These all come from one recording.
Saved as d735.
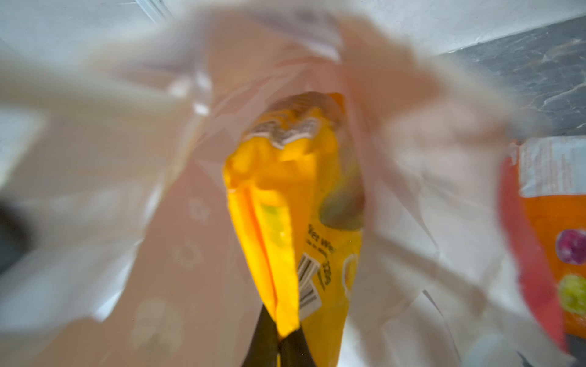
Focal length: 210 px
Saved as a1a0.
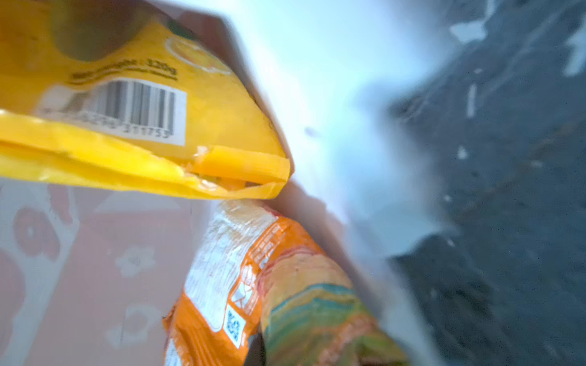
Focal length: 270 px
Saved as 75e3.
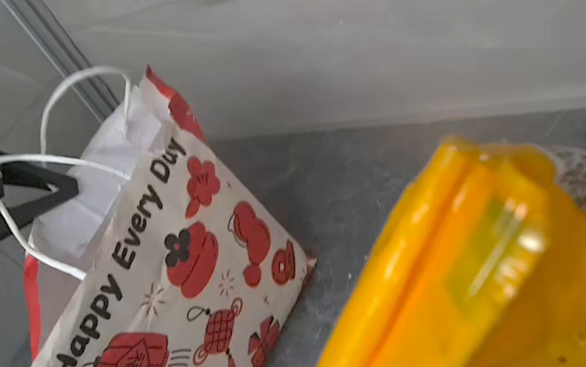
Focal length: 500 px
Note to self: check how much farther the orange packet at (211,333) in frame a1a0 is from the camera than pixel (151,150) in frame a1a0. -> ~2.7 cm.
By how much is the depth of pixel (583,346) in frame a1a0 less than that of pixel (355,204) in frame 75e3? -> 55.2 cm.
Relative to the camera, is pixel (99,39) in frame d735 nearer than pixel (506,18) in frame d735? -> Nope.
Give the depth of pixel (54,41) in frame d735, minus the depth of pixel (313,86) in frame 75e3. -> -30.9 cm.
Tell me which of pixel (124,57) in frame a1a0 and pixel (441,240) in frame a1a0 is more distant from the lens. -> Pixel (124,57) in frame a1a0.
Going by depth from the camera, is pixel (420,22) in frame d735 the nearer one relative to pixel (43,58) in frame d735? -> Yep.
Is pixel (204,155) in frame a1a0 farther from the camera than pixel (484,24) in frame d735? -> Nope.
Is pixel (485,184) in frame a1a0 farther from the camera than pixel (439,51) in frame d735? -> Nope.
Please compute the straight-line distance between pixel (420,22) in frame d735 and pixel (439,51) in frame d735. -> ~5.1 cm.
